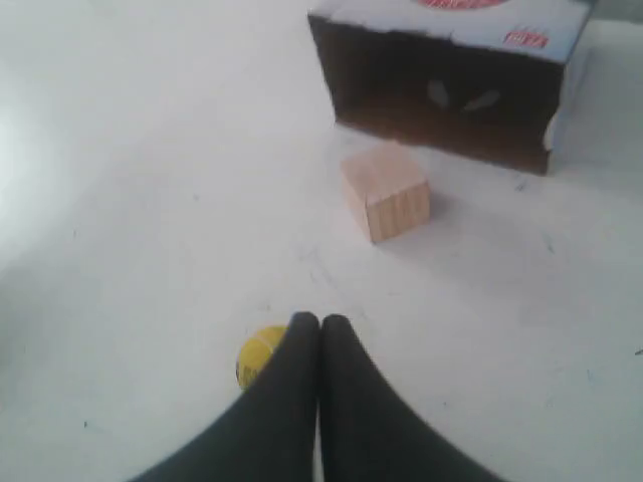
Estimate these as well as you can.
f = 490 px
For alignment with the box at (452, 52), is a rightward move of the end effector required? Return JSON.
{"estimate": true}

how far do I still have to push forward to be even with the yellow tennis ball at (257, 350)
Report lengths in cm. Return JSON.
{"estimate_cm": 20.0}

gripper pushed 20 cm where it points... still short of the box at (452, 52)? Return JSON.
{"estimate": true}

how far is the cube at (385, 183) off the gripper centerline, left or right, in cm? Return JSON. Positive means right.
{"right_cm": 5.9}

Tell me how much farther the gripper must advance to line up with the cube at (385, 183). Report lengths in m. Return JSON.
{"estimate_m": 0.304}

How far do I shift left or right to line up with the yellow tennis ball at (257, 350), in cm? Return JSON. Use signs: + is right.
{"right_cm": -4.2}

